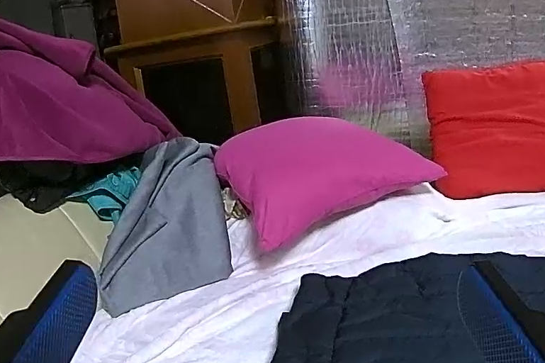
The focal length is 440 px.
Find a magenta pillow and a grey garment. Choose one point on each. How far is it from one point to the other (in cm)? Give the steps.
Magenta pillow: at (295, 173), depth ~ 79.7 cm
Grey garment: at (166, 247), depth ~ 80.0 cm
Offset across the image ~ 28.5 cm
Depth offset = 80.0 - 79.7 = 0.3 cm
Straight-line distance = sqrt(offset across the image**2 + depth offset**2) = sqrt(28.5**2 + 0.3**2) = 28.5 cm
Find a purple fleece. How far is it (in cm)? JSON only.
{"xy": [0, 90], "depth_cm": 65.0}
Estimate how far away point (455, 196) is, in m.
0.977
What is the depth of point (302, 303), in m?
0.584
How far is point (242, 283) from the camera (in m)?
0.772
